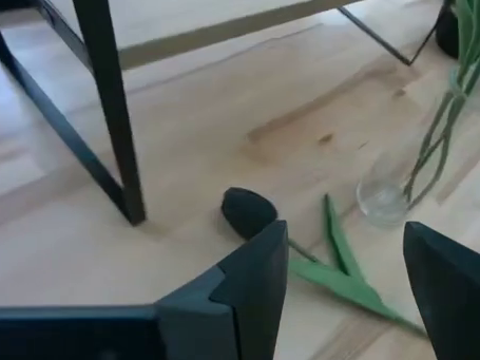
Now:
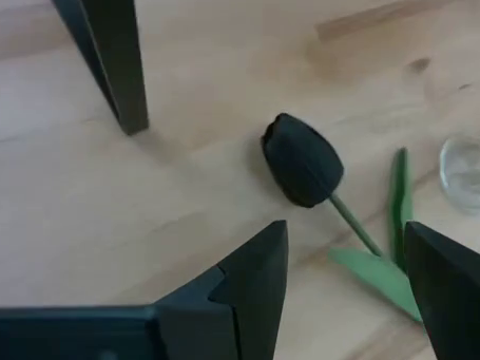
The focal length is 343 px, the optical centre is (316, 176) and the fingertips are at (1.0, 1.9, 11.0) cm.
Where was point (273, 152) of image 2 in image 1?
[229, 211]
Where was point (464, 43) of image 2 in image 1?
[356, 118]
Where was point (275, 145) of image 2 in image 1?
[229, 206]
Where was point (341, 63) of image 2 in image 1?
[268, 152]
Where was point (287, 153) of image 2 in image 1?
[235, 207]
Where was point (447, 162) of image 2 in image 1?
[363, 195]
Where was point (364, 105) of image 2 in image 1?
[291, 173]
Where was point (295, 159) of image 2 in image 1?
[241, 209]
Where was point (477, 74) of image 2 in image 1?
[370, 135]
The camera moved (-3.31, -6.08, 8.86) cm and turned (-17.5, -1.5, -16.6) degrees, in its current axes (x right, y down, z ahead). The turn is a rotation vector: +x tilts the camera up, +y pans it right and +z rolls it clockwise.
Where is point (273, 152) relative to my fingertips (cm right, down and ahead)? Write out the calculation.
In image 1: (229, 211)
Lens distortion: small
Without the rotation = (229, 211) rotated by (17.5, 1.5, 16.6) degrees = (245, 81)
Disparity in y = 81 − 152 = -71 px
Pixels from centre = 81 − 176 = -95 px
Depth = (focal length × move down − pixels from centre × move ahead) ÷ disparity = (343 × (-6.08) − (-95) × 8.86) ÷ (-71) = (-2085.44 − (-841.7)) ÷ (-71) = -1243.74 ÷ (-71) = 17.5 cm
Right of the camera = (x − centre x) × depth ÷ focal length = (273 − 316) × 17.5 ÷ 343 = -2.2 cm
Down from the camera = (y − centre y) × depth ÷ focal length = (152 − 176) × 17.5 ÷ 343 = -1.2 cm
From the fingertips = (right, down, depth) − fingertips = (-2.2, -1.2, 17.5) − (1.0, 1.9, 11.0) = (-3.2, -3.1, 6.5) cm
Is that point where the fingertips would close? no
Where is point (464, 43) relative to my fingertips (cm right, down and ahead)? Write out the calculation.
In image 1: (356, 118)
Lens distortion: small
Without the rotation = (356, 118) rotated by (17.5, 1.5, 16.6) degrees = (402, 19)
Disparity in x = 402 − 464 = -62 px
Pixels from centre = 402 − 316 = 86 px
Depth = (focal length × move right − pixels from centre × move ahead) ÷ disparity = (343 × (-3.31) − 86 × 8.86) ÷ (-62) = (-1135.33 − 761.96) ÷ (-62) = -1897.29 ÷ (-62) = 30.6 cm
Right of the camera ≈ 13.4 cm
Down from the camera ≈ -12.0 cm
From the fingertips = (right, down, depth) − fingertips = (13.4, -12.0, 30.6) − (1.0, 1.9, 11.0) = (12.4, -13.9, 19.6) cm
Is that point where the fingertips would close? no
